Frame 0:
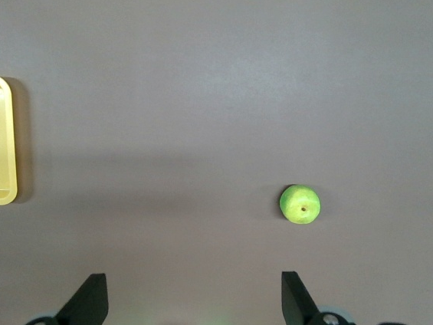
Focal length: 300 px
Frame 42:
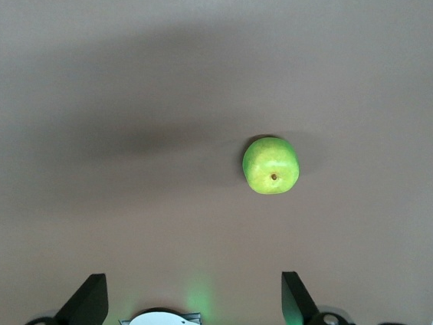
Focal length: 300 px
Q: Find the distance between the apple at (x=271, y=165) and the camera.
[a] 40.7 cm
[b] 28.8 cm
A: a
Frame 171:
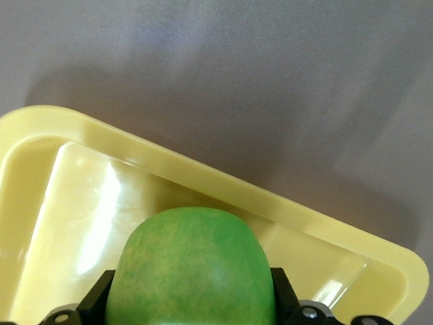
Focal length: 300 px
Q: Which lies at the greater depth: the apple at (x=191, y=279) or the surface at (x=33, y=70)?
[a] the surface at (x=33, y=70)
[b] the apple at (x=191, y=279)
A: a
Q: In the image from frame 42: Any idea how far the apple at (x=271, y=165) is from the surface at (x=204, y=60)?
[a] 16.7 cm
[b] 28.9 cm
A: a
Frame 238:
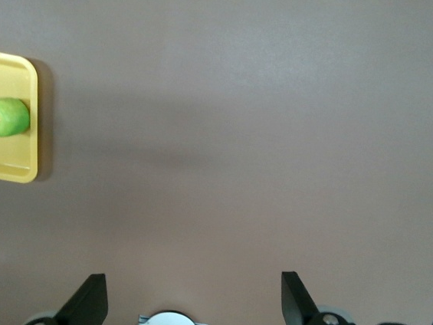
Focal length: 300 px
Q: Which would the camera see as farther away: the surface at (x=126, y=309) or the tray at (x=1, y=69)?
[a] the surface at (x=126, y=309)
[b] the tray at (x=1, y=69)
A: a
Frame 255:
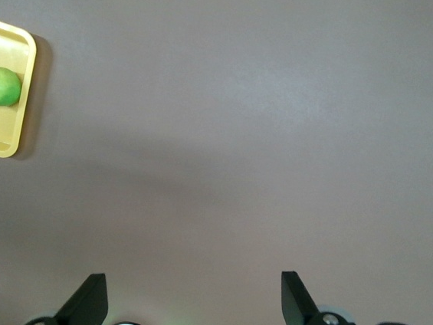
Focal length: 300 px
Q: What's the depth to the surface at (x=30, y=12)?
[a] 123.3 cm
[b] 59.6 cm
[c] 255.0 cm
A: b
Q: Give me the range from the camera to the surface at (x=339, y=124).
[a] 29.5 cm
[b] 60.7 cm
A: b
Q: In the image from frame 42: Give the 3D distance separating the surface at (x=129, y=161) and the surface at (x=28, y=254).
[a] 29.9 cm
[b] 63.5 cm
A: a
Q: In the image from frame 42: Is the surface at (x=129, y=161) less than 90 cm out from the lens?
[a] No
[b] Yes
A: b
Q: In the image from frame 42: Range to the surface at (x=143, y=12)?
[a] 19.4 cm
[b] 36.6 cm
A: b
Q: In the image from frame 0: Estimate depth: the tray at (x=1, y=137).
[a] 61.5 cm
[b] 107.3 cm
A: a
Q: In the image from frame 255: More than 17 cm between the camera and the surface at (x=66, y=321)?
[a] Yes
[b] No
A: b
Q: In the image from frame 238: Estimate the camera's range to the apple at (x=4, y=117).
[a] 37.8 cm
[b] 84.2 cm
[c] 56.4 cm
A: c
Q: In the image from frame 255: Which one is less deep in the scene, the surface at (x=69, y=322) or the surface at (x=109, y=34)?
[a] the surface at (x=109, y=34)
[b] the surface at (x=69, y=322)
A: b
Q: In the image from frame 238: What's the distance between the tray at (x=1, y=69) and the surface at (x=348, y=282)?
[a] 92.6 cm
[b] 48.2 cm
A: a
